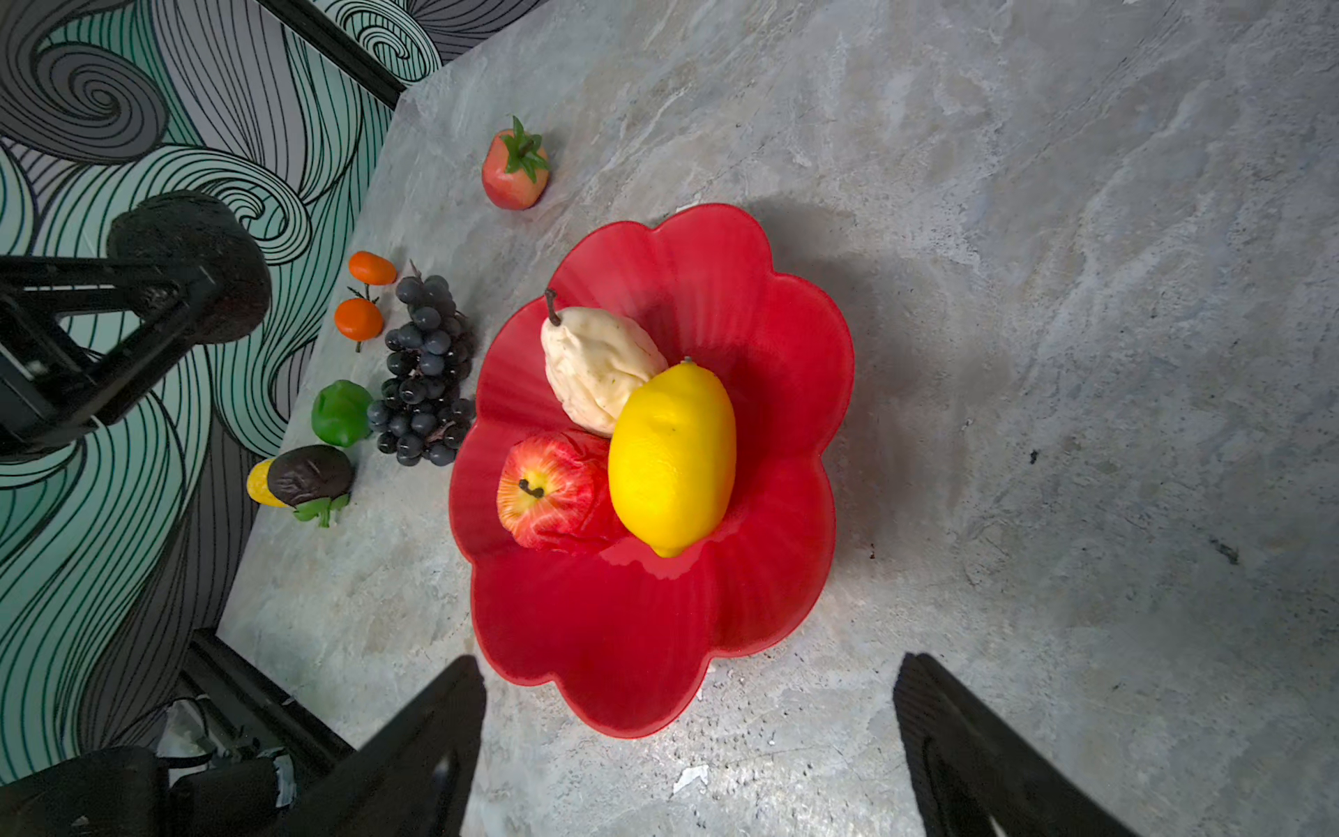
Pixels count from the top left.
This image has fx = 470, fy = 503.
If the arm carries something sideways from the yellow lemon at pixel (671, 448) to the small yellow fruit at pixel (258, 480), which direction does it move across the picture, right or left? left
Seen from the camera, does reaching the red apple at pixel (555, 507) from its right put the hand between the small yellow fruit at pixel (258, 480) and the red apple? no
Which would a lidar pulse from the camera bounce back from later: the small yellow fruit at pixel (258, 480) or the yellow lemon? the small yellow fruit
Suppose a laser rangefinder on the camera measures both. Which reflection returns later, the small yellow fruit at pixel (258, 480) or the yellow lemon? the small yellow fruit
